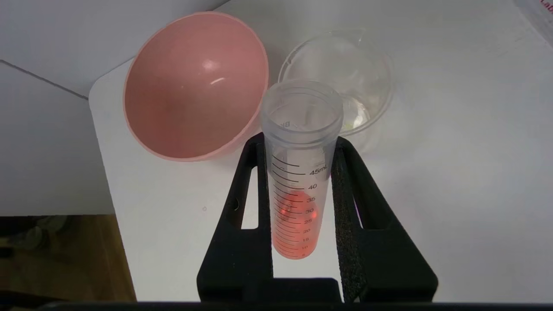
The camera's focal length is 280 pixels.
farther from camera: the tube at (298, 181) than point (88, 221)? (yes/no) No.
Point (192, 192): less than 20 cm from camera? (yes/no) No.
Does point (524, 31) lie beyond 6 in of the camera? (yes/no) Yes.
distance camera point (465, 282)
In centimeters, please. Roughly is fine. 24 cm.
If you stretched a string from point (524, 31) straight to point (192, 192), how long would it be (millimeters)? 383 mm.
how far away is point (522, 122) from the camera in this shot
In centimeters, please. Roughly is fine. 26 cm.
